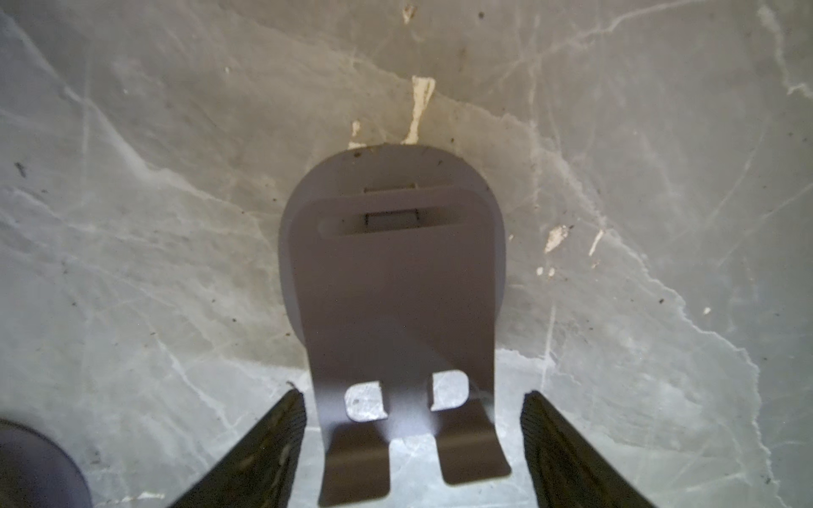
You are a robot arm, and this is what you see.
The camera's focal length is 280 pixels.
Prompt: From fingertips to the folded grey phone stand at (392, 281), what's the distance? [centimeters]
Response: 4.3

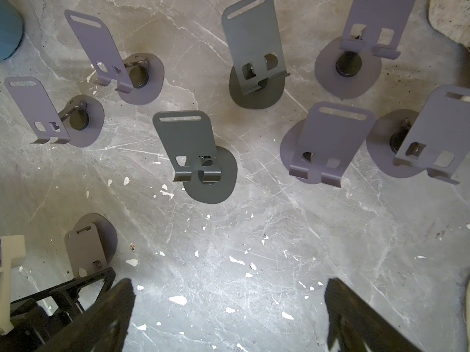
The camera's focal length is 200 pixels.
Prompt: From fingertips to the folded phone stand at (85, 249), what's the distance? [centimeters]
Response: 29.2

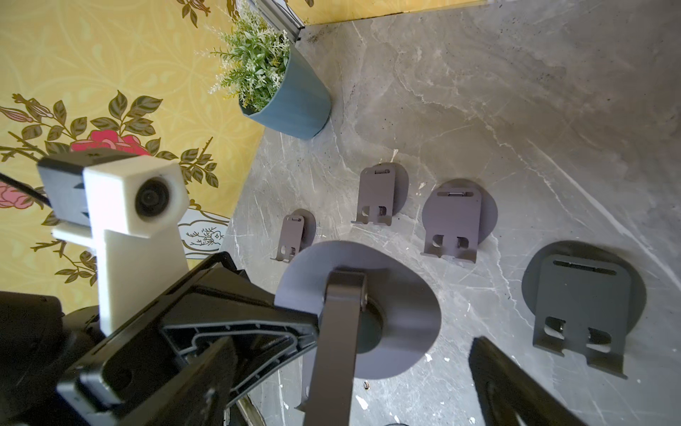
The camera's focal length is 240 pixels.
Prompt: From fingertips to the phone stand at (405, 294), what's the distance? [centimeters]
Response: 3.5

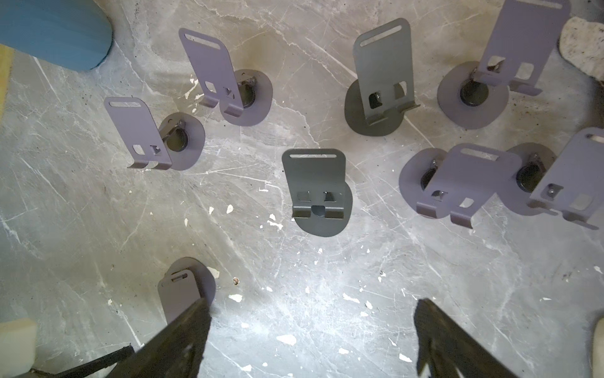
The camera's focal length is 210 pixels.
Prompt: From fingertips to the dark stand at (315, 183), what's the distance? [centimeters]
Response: 13.2

